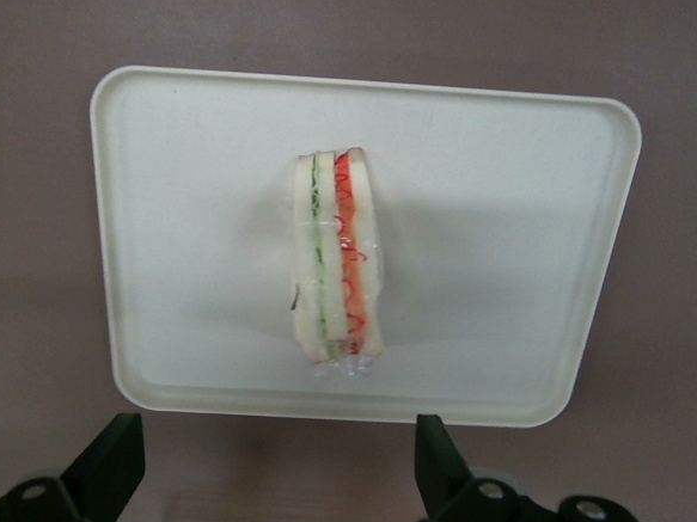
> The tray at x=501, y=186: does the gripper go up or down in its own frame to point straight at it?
Up.
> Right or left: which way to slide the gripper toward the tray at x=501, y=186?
Right.
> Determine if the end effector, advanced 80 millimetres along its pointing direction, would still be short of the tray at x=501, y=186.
Yes.
